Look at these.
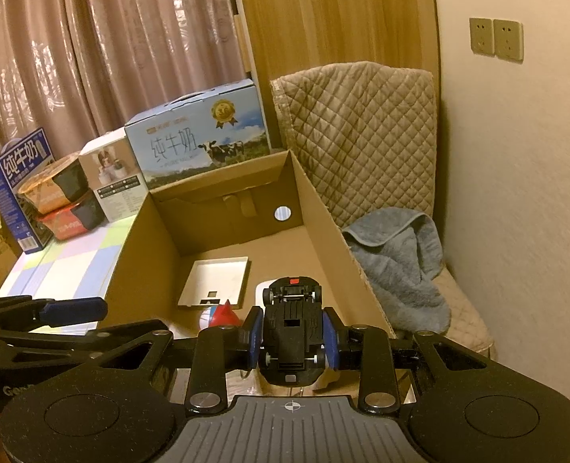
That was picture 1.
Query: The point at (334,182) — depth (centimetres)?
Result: 74 cm.
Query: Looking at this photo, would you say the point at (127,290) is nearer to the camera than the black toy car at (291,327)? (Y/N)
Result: N.
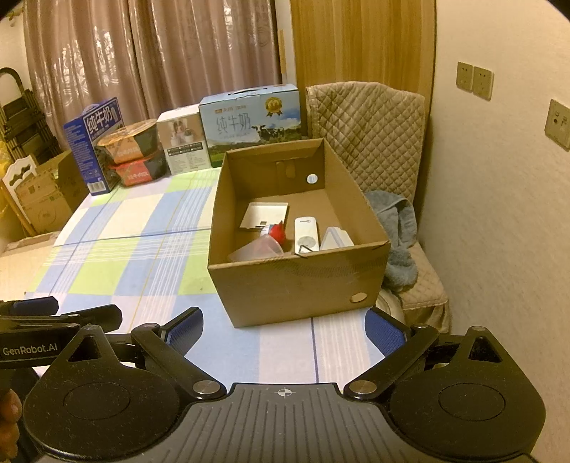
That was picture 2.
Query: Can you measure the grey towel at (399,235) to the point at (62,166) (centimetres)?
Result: 164 cm.
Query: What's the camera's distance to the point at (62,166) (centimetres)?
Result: 101 cm.
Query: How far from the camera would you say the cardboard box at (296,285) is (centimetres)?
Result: 32 cm.
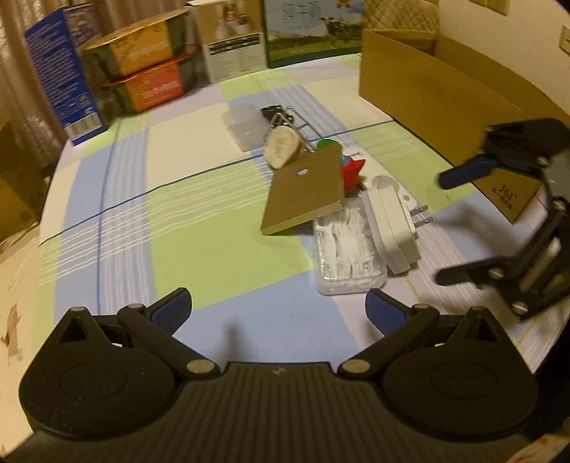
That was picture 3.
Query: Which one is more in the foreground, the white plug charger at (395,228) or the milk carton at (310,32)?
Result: The white plug charger.
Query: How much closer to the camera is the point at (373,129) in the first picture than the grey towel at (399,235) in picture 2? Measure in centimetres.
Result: 21 cm.
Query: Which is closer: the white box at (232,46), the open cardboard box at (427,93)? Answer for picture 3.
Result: The open cardboard box.
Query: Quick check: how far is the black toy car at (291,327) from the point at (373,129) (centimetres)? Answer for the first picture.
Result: 67 cm.
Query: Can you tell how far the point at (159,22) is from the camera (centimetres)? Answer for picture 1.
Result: 113 cm.
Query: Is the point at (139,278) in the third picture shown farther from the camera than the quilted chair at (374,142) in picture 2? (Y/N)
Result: N.
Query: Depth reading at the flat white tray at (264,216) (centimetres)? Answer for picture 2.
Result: 55 cm.
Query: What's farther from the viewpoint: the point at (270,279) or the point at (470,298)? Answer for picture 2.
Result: The point at (470,298).
